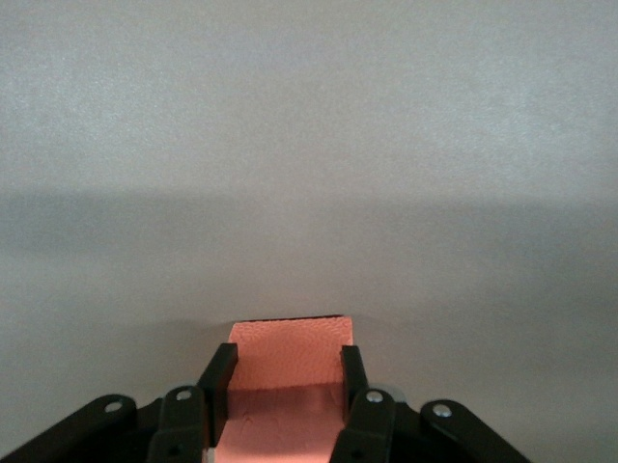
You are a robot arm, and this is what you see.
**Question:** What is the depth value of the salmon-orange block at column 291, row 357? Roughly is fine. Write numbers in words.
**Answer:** fifteen centimetres

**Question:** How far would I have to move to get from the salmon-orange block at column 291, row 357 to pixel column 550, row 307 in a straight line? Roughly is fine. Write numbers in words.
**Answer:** fourteen centimetres

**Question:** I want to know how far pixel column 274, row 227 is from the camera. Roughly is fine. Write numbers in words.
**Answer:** eighteen centimetres

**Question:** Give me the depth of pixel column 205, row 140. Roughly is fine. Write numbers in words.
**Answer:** eighteen centimetres

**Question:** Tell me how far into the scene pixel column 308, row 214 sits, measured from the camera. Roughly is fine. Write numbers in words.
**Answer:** eighteen centimetres

